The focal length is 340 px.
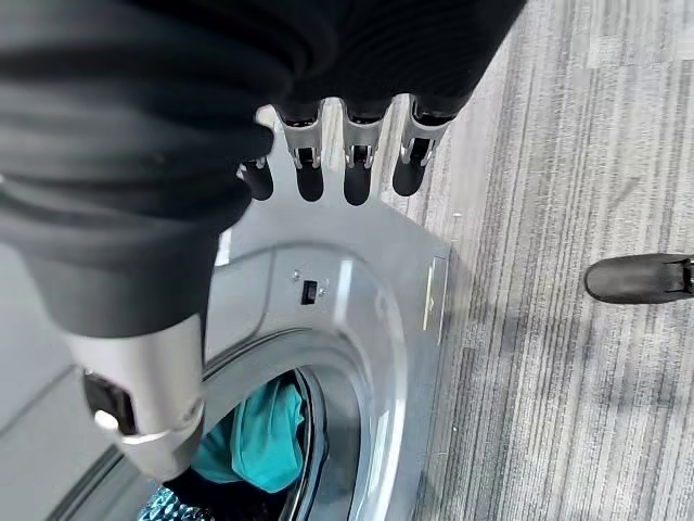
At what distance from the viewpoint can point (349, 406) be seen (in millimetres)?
362

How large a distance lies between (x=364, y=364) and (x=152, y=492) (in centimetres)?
20.8

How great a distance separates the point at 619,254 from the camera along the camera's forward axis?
47.5 cm

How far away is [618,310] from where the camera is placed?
47.7cm

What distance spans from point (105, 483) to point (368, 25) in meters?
0.187

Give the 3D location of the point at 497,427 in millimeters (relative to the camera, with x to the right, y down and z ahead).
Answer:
(261, 234, 538)

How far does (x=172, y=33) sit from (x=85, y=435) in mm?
152

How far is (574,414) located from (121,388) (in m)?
0.606

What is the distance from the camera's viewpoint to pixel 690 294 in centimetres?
41.5

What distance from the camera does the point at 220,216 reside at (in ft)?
0.213

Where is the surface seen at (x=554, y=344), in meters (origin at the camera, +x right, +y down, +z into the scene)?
(0.331, 0.099, 0.508)

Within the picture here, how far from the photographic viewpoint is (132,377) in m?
0.066

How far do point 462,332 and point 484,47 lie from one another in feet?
1.781

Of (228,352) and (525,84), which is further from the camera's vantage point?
(525,84)

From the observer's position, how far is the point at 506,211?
21.18 inches

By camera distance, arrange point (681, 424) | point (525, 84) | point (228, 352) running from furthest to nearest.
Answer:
point (525, 84) → point (681, 424) → point (228, 352)

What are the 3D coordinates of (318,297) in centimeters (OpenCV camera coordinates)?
(-0.9, 1.5, 25.7)

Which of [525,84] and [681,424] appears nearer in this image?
[681,424]

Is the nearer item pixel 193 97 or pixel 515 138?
pixel 193 97

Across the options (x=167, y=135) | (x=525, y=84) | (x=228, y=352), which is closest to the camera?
(x=167, y=135)

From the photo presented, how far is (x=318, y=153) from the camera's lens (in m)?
0.158

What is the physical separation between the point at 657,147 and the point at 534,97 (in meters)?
0.177

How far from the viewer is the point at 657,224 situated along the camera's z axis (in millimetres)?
459
